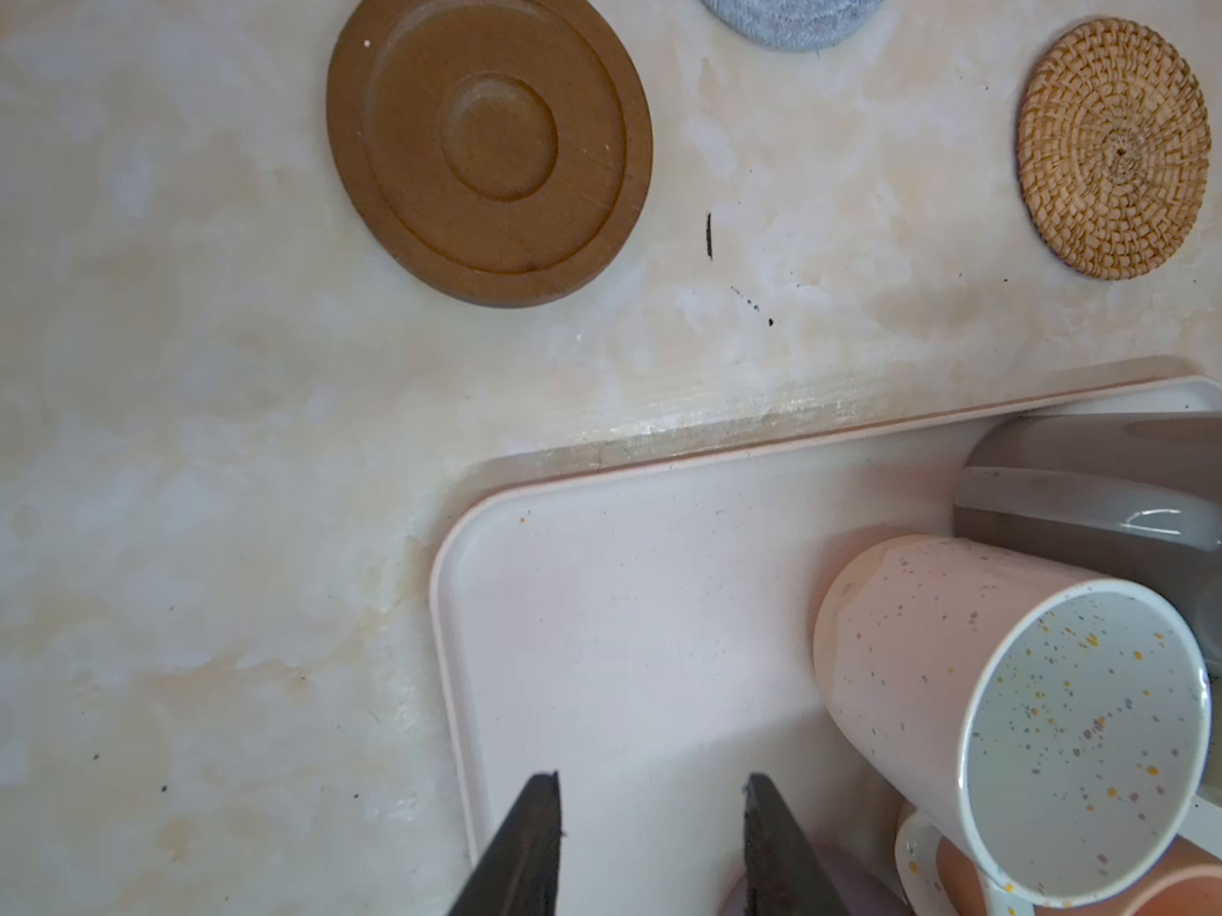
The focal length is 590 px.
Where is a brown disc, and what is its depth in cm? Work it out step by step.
Pixel: (489, 129)
Endpoints: (350, 198), (629, 59)
Size in the image = sqrt((629 - 350)^2 + (198 - 59)^2) = 312 px
Physical size ≈ 10.8 cm
Depth = focal length * physical size / size in the image = 590 * 10.8 / 312 = 20.4 cm
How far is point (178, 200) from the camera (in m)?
0.193
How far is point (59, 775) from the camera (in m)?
0.194
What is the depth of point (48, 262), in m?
0.186
